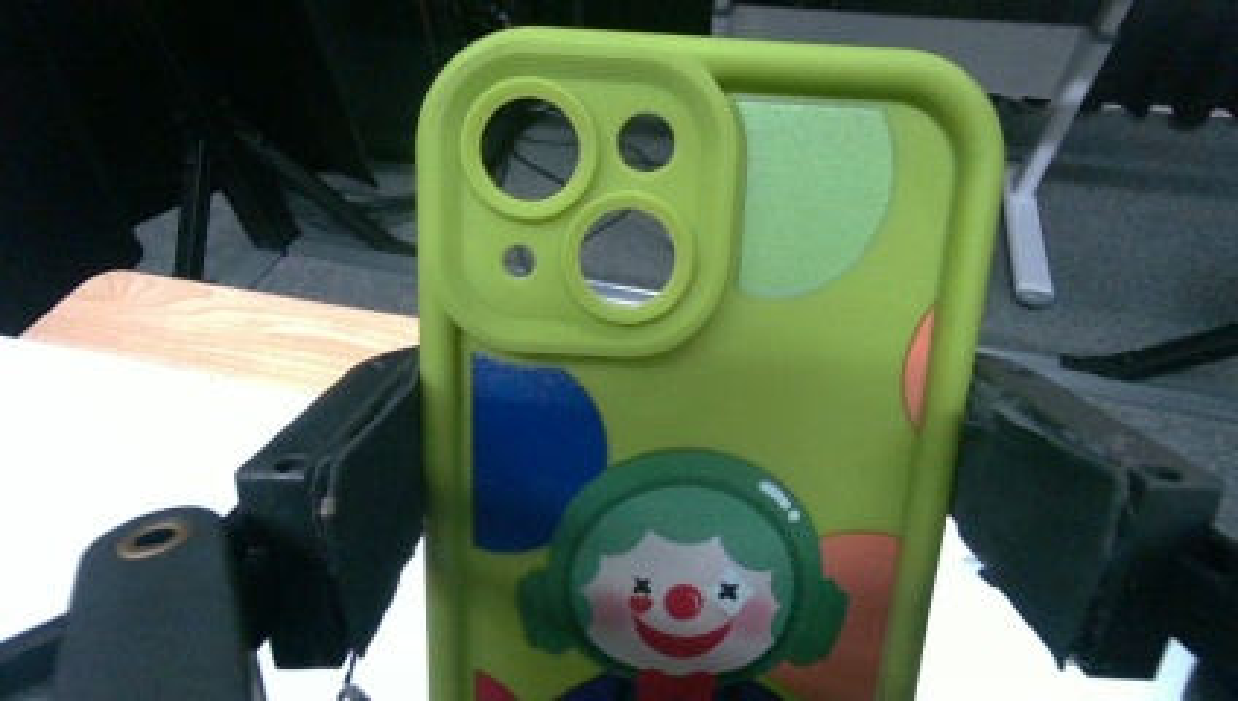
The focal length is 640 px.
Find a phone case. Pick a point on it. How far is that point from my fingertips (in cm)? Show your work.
Where the fingertips would meet: at (668, 397), depth ≈ 11.2 cm
Phone case: at (693, 424), depth ≈ 8.2 cm
Ahead = object depth - fingertip depth = 8.2 - 11.2 = -3.0 cm
Right of the fingertips ≈ 0.1 cm
Down from the fingertips ≈ 0.1 cm
Total distance = √(ahead² + right² + down²) = √((-3.0)² + 0.1² + 0.1²) = 3.0 cm
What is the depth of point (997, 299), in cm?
132.4
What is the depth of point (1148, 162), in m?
1.598
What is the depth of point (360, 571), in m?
0.070
